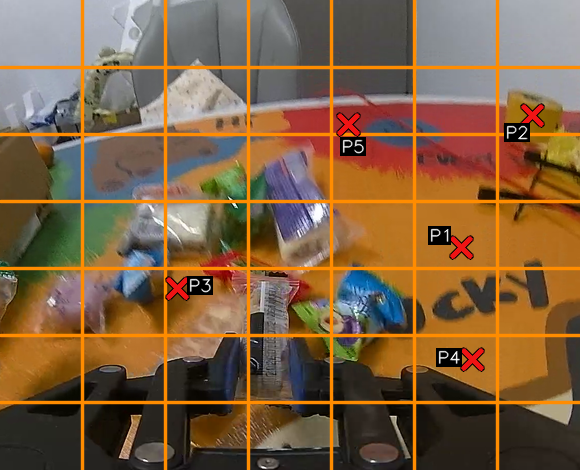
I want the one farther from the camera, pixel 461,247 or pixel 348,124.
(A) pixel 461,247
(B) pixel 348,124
(B) pixel 348,124
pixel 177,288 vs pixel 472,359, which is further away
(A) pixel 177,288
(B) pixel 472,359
(A) pixel 177,288
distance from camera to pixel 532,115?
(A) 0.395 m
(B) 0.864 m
(A) 0.395 m
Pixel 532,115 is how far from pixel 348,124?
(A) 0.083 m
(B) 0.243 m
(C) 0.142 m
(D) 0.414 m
(B) 0.243 m
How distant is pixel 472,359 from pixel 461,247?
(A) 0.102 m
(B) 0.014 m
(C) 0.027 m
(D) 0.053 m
(A) 0.102 m
